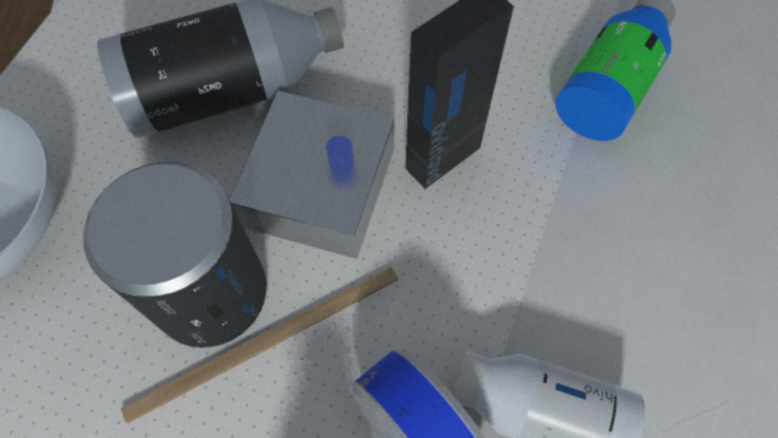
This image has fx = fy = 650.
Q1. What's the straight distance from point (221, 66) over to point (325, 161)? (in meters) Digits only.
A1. 0.09

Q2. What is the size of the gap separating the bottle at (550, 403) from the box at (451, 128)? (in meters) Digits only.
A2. 0.12

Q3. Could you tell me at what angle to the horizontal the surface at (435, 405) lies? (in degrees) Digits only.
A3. 3

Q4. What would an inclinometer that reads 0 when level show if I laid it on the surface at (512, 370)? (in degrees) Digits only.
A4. 36

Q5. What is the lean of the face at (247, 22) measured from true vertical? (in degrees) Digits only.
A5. 82

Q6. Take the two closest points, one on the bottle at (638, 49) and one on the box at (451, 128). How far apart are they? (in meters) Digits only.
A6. 0.06

